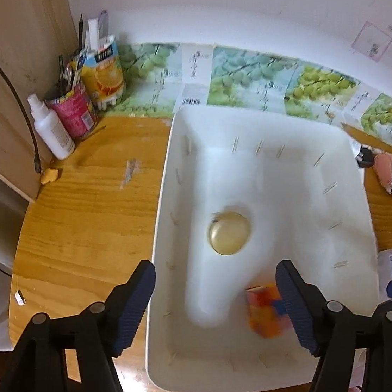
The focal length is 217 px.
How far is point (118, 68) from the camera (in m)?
0.294
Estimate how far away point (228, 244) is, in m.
0.259
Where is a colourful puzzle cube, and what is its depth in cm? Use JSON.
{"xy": [264, 313], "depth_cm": 19.1}
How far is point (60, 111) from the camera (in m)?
0.251
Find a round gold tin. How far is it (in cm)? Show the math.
Position in the image: (230, 232)
Edge pixels: (218, 253), (238, 213)
Size in the image = √((238 − 218)² + (253 − 213)²) = 45 px
True size ≈ 5.7 cm
Depth = focal length × true size ÷ size in the image = 217 × 5.7 ÷ 45 = 27.5 cm
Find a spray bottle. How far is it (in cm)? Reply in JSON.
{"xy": [53, 132], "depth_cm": 25.1}
